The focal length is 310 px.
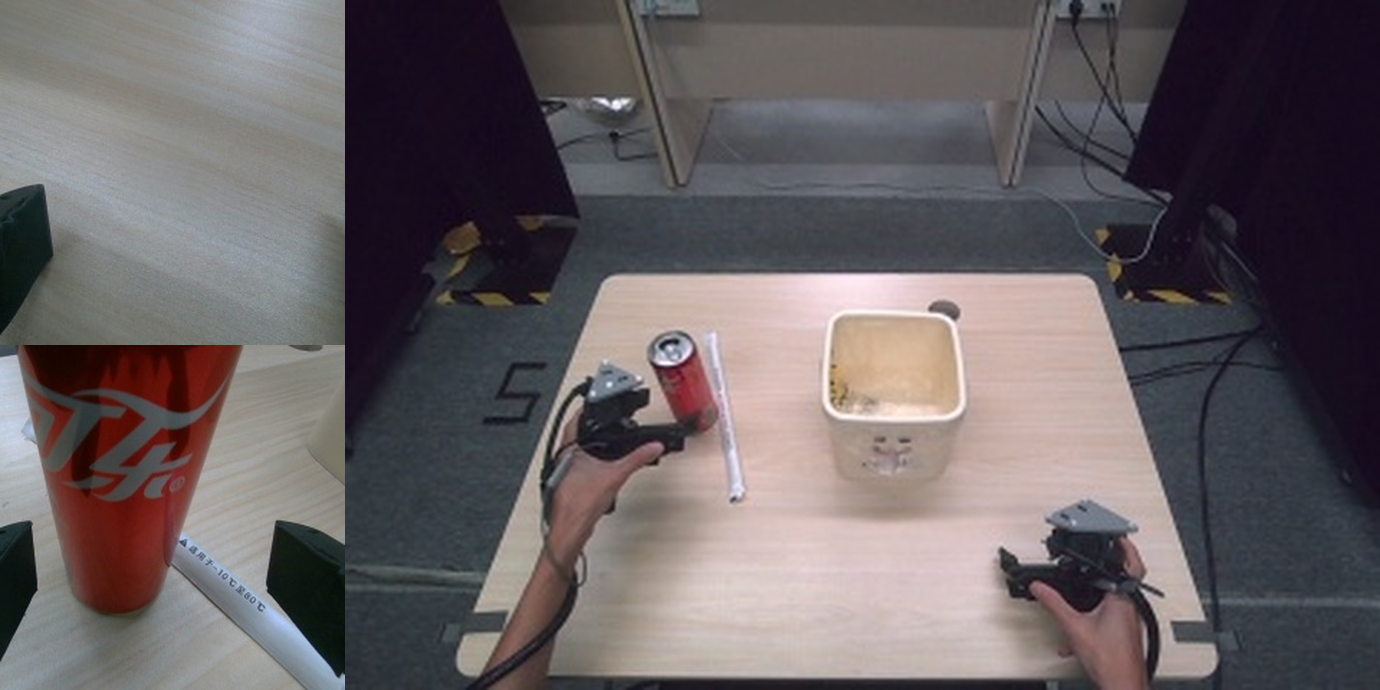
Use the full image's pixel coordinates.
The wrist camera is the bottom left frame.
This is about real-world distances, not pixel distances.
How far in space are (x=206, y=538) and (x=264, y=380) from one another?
22.4 cm

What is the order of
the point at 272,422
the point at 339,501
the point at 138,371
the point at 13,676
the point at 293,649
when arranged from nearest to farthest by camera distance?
the point at 138,371 → the point at 13,676 → the point at 293,649 → the point at 339,501 → the point at 272,422

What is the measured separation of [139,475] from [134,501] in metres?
0.010

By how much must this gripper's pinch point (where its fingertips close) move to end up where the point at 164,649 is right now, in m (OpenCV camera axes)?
(0.002, 0.059, 0.044)

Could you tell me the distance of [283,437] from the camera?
0.933 feet

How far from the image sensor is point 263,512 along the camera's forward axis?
226 mm

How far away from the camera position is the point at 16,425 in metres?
0.244

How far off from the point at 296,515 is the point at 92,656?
0.538ft

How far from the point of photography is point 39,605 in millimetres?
159

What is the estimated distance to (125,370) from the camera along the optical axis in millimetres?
61

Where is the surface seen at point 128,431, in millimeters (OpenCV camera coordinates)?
(-10, -20, 73)

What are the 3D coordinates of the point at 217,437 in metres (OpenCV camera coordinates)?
(0.037, -0.067, 0.271)

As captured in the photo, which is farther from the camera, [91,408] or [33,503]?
[33,503]

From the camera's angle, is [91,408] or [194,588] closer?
[91,408]

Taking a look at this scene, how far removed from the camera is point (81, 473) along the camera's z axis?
84mm

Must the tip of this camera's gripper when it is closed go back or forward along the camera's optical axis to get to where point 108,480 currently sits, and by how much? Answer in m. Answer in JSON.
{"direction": "back", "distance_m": 0.029}

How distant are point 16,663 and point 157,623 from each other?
2.85 inches

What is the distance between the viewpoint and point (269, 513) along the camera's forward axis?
22.6 cm

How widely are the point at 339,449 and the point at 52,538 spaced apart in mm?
217

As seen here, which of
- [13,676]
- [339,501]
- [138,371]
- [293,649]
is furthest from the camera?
[339,501]

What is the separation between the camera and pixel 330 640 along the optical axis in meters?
0.079

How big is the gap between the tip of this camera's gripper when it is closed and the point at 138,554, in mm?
10

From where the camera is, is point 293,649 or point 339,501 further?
point 339,501

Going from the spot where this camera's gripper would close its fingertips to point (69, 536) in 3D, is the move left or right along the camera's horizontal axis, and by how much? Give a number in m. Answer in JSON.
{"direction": "left", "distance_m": 0.032}

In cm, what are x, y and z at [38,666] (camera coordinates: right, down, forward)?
(-6.4, 7.1, 14.1)

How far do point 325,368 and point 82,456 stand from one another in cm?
39.0

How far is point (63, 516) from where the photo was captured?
10.2cm
